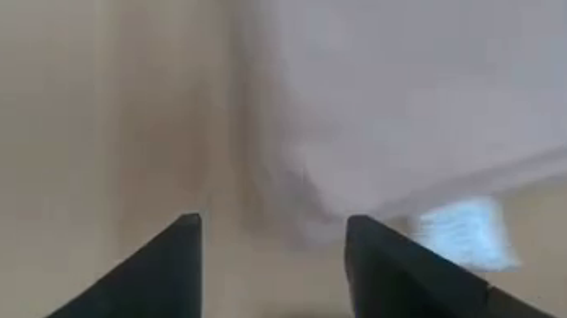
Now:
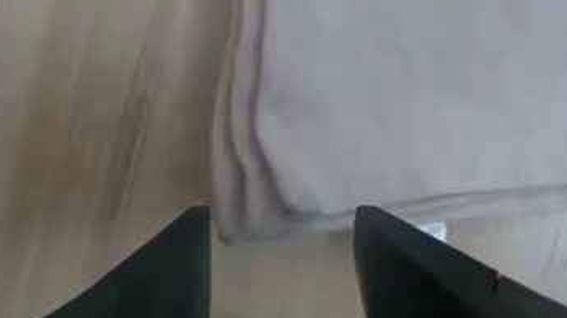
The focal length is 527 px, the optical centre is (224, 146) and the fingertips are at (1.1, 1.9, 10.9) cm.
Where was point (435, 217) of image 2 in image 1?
[478, 192]
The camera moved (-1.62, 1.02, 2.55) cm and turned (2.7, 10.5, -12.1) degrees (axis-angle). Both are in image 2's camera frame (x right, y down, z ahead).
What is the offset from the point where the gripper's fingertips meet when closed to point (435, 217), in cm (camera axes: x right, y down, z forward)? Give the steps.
Same point in image 1: (478, 192)
Lens distortion: small
Corrected for the turn = (478, 192) rotated by (-2.7, -10.5, 12.1) degrees = (353, 253)
Disparity in x = 353 - 435 = -82 px
Pixels from centre = 353 - 224 = 129 px
Depth = (focal length * move right - pixels from centre * move ahead) / disparity = (527 * (-1.62) - 129 * 2.55) / (-82) = (-853.74 - 328.95) / (-82) = -1182.69 / (-82) = 14.4 cm
Right of the camera = (x - centre x) * depth / focal length = (435 - 224) * 14.4 / 527 = 5.8 cm
Down from the camera = (y - centre y) * depth / focal length = (217 - 146) * 14.4 / 527 = 1.9 cm
From the fingertips = (right, down, depth) - fingertips = (5.8, 1.9, 14.4) - (1.1, 1.9, 10.9) = (4.7, 0.0, 3.5) cm
Is that point where the fingertips would close? no
